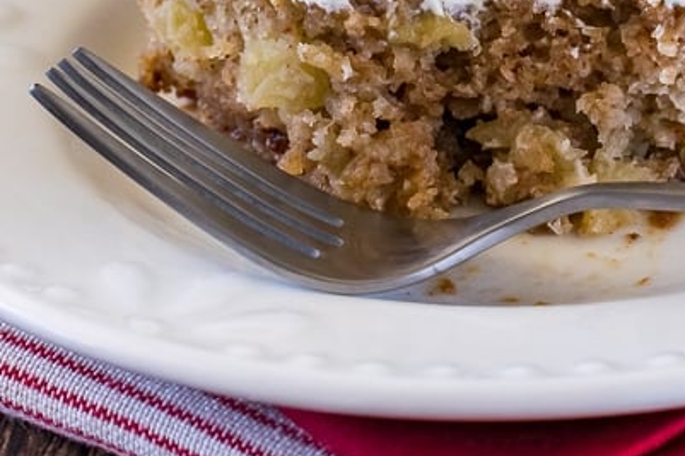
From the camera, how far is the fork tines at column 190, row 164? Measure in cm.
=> Around 36 cm.
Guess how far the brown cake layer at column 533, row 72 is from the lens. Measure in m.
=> Around 0.37 m.
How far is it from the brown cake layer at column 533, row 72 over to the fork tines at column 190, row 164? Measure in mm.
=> Around 45 mm.
